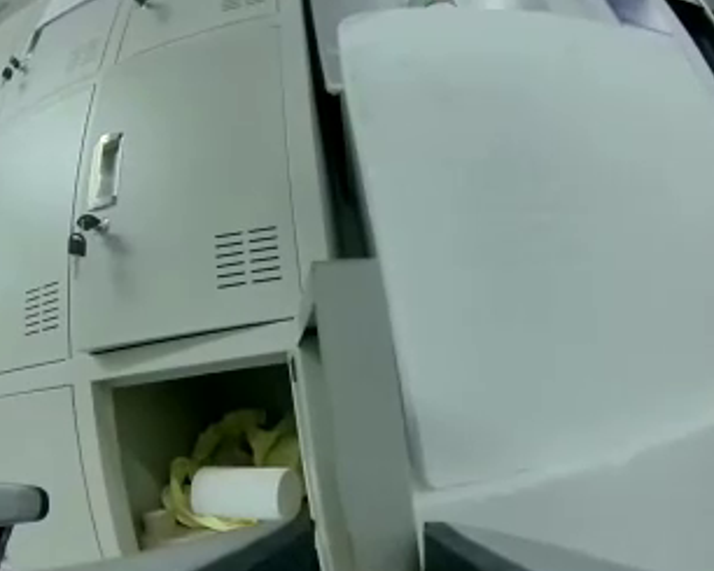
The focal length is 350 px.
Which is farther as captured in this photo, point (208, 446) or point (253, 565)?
point (208, 446)

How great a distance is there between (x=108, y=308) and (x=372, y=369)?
14.49 inches

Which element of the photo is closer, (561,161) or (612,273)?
(612,273)

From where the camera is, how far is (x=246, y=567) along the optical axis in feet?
0.222

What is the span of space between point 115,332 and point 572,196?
48.6 cm

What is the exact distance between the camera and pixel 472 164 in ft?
1.052

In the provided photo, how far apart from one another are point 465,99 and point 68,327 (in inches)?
20.24

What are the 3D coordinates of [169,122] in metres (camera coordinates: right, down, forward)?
(-0.234, -0.211, 0.409)

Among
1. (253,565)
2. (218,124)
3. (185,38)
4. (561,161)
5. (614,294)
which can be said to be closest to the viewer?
(253,565)

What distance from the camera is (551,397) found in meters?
0.260

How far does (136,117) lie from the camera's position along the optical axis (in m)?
0.416

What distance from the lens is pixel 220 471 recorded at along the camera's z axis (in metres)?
0.403

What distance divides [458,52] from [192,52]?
14.14 inches

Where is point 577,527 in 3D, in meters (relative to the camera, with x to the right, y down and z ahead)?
(0.182, 0.193, 0.215)

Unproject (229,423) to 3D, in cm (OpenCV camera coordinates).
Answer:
(-24.7, 25.8, 62.1)

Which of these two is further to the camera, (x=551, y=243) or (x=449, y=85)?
(x=449, y=85)

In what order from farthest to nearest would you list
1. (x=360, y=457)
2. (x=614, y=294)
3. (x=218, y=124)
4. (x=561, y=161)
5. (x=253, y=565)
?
(x=218, y=124) > (x=561, y=161) > (x=614, y=294) > (x=360, y=457) > (x=253, y=565)

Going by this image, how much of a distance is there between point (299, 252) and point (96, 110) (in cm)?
40.3

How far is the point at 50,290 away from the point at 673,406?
71.1 centimetres

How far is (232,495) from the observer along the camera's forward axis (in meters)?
0.370

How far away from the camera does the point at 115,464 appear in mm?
335

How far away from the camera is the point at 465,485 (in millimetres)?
244

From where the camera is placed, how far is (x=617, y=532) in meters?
0.211
